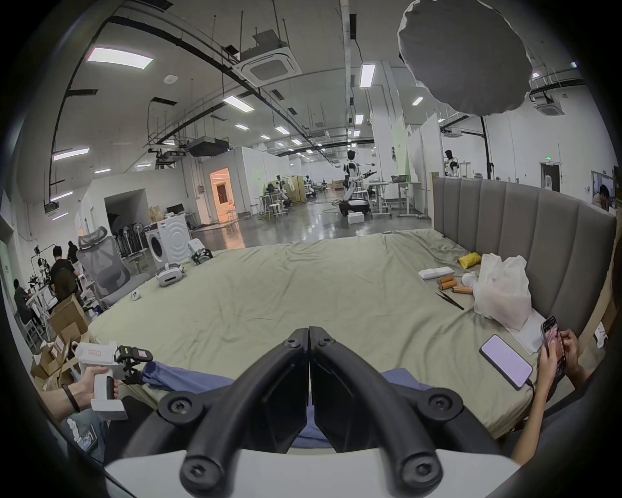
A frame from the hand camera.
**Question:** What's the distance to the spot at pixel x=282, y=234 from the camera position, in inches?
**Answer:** Its depth is about 149.7 inches.

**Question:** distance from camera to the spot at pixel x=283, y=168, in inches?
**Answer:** It's roughly 281.0 inches from the lens.

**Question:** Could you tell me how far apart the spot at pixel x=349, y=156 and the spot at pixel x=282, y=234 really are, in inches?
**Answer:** approx 93.4 inches

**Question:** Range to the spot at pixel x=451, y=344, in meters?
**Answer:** The depth is 0.320 meters.

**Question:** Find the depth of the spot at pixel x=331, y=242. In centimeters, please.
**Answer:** It's 115.6 centimeters away.

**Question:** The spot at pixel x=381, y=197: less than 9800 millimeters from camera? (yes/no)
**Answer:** yes

